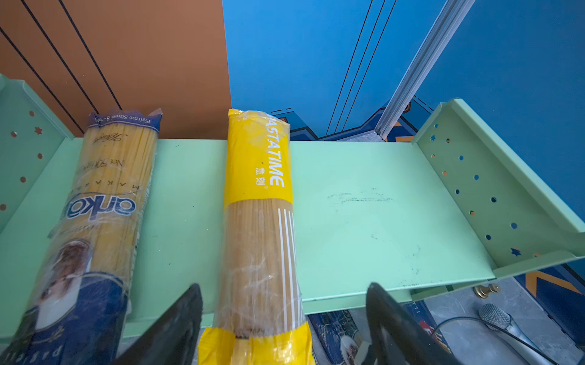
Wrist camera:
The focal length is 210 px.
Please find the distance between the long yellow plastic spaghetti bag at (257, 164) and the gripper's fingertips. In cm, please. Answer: 15.0 cm
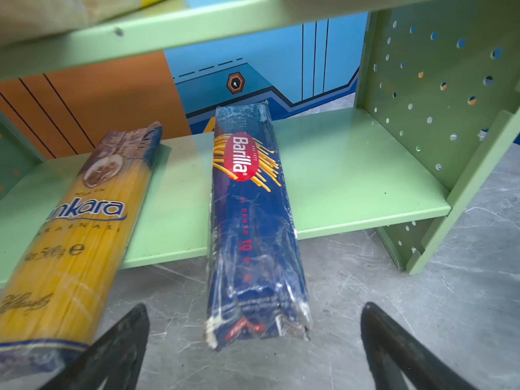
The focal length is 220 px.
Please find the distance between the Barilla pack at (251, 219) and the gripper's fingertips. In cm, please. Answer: 6.2 cm
